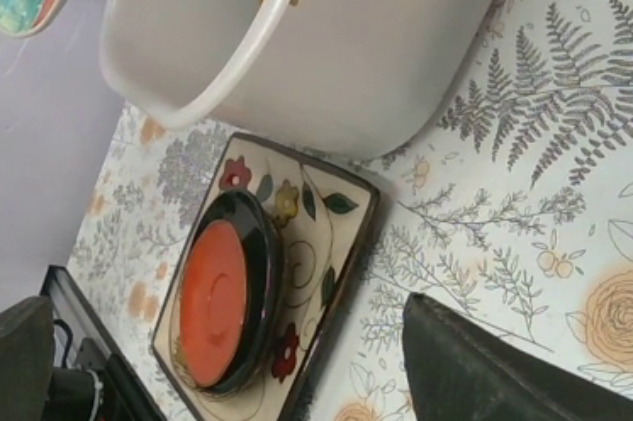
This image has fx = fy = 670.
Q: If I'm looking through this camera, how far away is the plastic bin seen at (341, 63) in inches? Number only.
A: 13.3
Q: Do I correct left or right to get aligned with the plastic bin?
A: right
